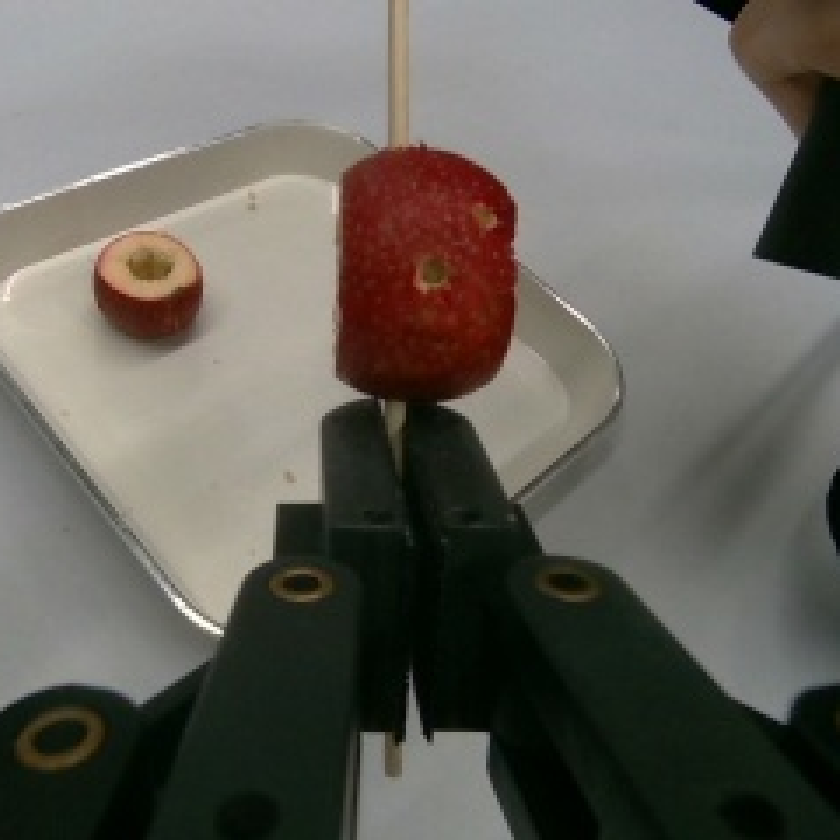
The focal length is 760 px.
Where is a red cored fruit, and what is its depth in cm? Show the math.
Pixel: (428, 225)
Edges: (424, 401), (430, 149)
Apparent span = √((430 - 424)² + (401 - 149)²) = 252 px
Physical span ≈ 3.1 cm
Depth = focal length × physical span / apparent span = 760 × 3.1 / 252 = 9.3 cm
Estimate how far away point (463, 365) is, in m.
0.093
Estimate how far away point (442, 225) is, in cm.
8.9
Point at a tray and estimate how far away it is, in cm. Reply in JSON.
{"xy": [180, 421], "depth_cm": 19.9}
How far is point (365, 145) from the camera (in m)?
0.262
